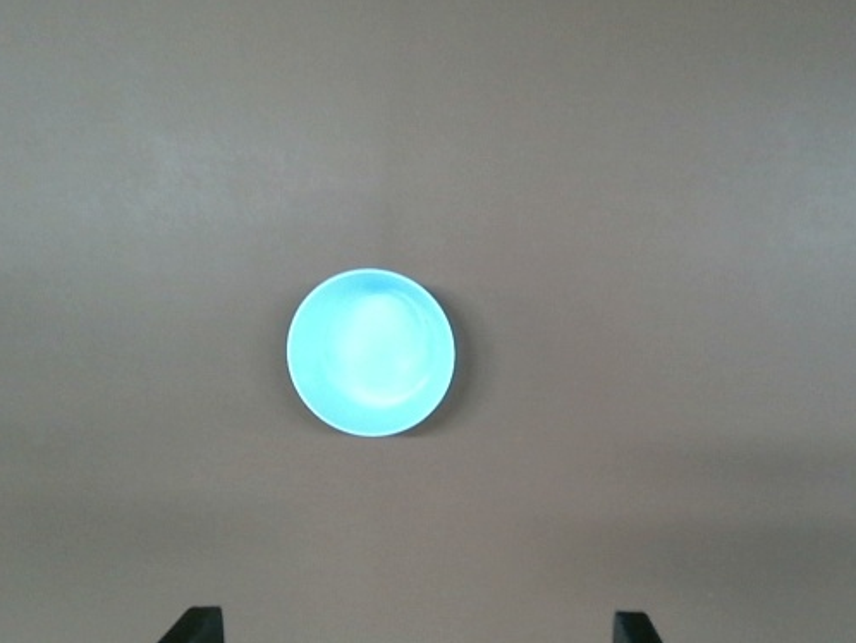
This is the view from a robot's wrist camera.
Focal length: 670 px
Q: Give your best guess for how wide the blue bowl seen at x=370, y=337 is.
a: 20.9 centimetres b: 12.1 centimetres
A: b
